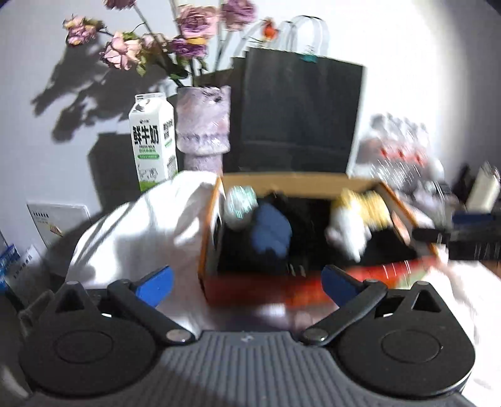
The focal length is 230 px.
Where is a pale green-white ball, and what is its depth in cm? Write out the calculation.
Pixel: (241, 203)
Opposite edges: (224, 208), (255, 208)
Size in the image = 255 - 224 = 31 px
Actual size: about 5.0 cm
Depth = focal length * actual size / size in the image = 230 * 5.0 / 31 = 37.1 cm
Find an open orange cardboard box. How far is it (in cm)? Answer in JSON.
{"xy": [281, 179], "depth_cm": 41.7}
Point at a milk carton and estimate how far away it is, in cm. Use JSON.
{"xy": [152, 141], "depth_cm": 41.9}
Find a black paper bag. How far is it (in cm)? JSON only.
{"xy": [297, 109], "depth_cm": 44.4}
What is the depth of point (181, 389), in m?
0.04
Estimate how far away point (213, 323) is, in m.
0.26
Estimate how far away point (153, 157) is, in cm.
43.8
